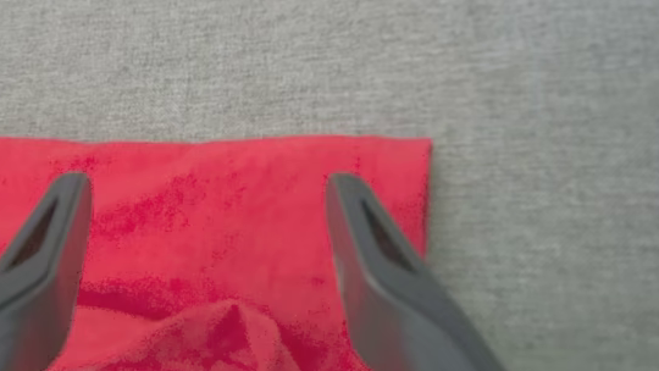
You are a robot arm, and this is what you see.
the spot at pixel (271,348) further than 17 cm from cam no
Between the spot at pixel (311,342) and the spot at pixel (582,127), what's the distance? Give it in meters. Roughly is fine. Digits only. 0.08
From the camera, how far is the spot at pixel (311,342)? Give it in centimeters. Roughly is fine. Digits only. 14
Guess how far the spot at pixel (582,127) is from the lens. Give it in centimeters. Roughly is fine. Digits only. 15
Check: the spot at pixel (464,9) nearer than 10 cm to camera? no
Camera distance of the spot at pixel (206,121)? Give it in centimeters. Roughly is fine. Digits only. 17
